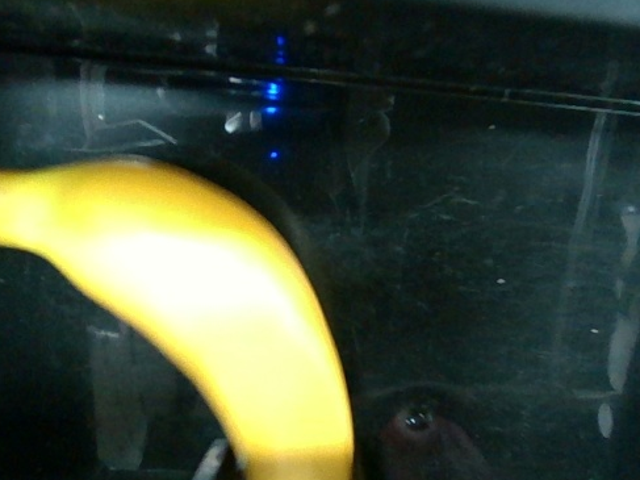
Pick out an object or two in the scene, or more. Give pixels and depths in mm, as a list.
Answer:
- banana (233, 322): 115 mm
- glossy box floor (510, 280): 166 mm

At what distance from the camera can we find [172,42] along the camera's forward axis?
138 mm

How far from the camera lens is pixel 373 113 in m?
0.147

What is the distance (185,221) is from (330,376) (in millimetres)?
51

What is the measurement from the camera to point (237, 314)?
0.115 metres

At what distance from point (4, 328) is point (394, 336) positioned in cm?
12.5

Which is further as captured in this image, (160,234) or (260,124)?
(260,124)

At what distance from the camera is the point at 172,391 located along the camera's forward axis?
170mm

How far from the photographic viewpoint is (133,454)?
0.581 ft

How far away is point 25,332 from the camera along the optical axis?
0.161m

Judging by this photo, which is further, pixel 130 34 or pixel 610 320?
pixel 610 320

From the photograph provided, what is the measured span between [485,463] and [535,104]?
0.130m

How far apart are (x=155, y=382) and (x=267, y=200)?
7.3 centimetres

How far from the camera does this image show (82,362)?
0.543 ft

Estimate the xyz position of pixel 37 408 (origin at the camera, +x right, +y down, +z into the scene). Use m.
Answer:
(-0.096, 0.057, 0.169)

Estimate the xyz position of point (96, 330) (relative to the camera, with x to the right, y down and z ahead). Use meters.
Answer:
(-0.072, 0.029, 0.162)

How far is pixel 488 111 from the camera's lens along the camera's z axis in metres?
0.149

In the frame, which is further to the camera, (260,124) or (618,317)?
(618,317)
